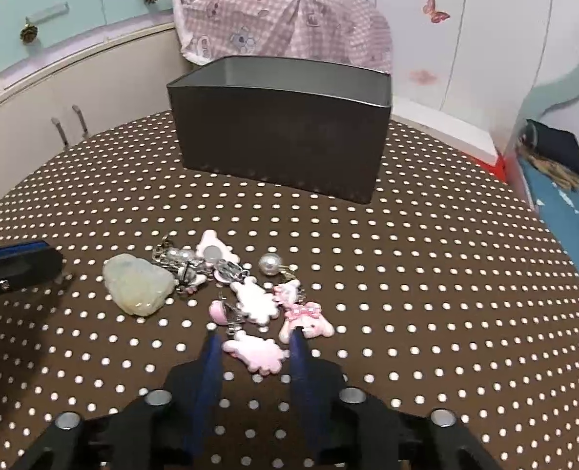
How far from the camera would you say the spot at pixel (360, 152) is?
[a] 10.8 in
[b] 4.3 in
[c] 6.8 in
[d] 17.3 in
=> c
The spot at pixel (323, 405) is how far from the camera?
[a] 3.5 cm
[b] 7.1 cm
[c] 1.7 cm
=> b
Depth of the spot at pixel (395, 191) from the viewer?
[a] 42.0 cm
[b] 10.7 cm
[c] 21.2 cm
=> c
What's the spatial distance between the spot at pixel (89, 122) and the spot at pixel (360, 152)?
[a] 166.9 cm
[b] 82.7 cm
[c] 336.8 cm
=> b
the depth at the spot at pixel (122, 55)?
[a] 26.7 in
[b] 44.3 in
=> a
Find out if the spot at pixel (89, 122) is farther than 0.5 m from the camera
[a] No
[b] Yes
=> b
